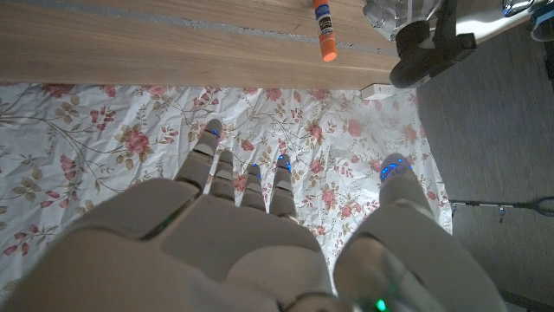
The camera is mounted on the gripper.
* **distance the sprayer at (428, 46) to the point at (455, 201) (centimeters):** 222.5
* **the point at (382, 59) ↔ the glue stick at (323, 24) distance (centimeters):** 41.5
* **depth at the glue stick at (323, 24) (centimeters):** 35.0
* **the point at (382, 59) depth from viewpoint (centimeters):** 65.4
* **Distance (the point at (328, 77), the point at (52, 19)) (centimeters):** 68.5
